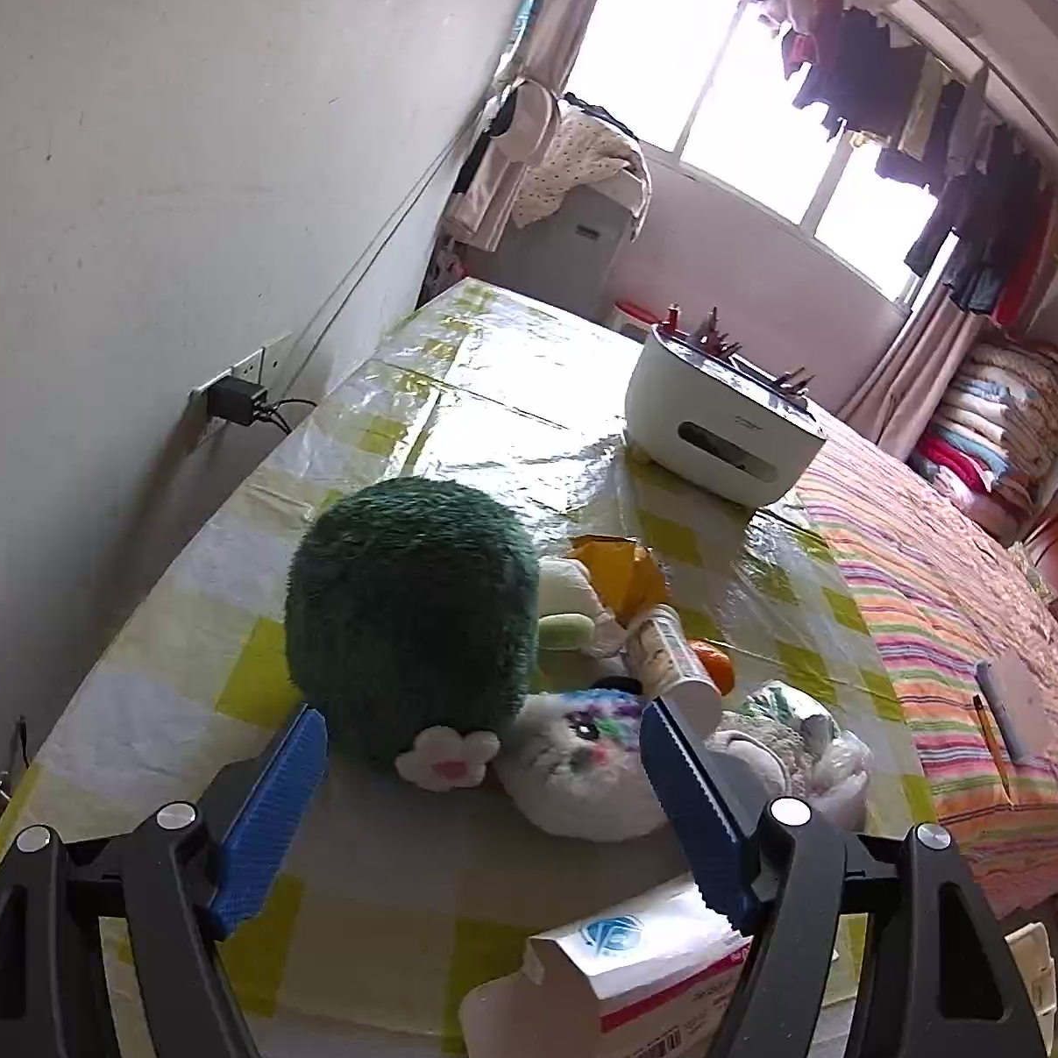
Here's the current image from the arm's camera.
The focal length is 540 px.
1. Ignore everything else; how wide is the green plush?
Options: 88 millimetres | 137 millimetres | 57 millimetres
88 millimetres
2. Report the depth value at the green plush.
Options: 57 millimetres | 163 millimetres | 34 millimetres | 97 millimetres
163 millimetres
